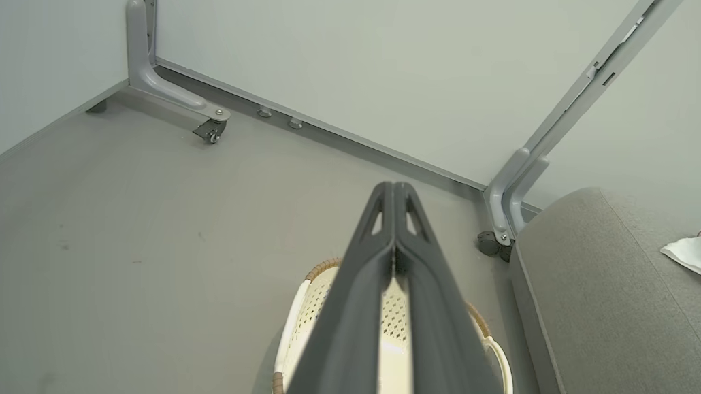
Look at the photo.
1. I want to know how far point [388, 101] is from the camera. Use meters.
0.818 meters
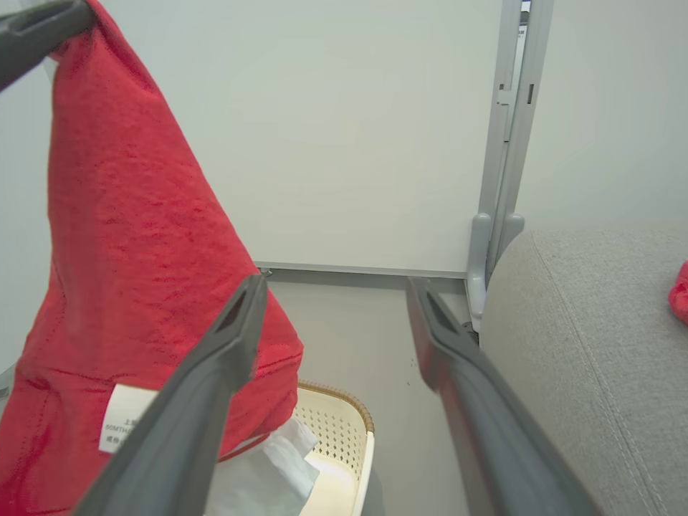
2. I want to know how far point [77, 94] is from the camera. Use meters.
0.129 meters
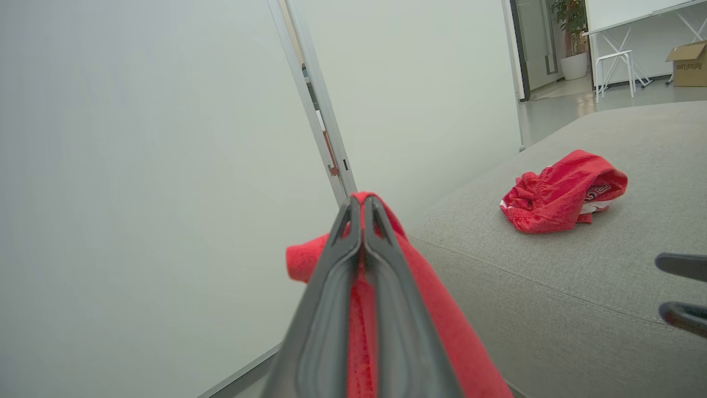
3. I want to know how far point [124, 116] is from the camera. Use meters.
0.555 meters
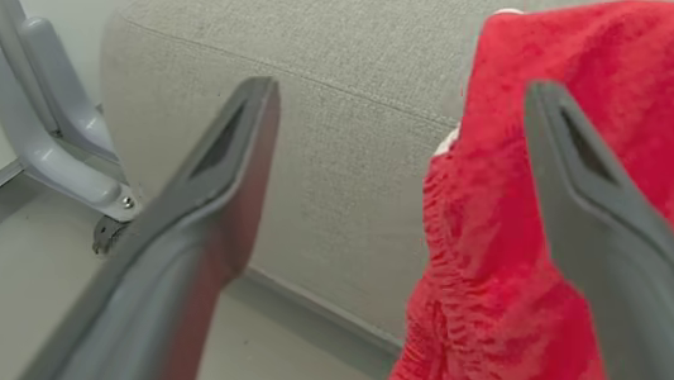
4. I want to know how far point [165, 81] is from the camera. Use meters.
0.525 meters
